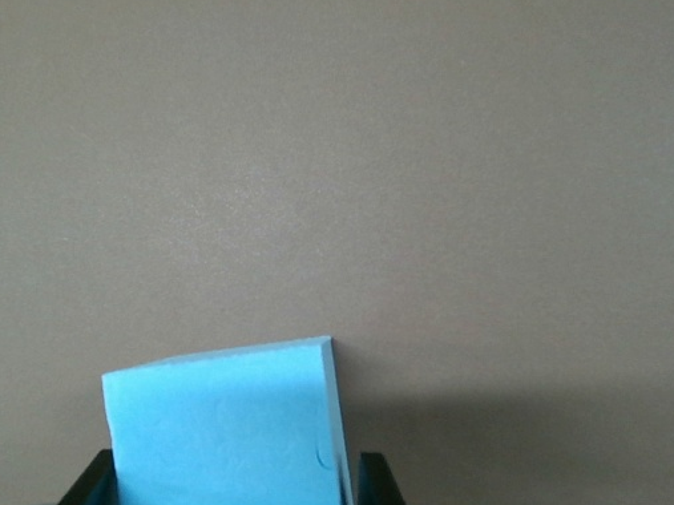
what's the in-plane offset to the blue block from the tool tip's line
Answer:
0.2 centimeters to the left and 2.7 centimeters up.
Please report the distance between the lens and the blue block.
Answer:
12.5 centimeters.
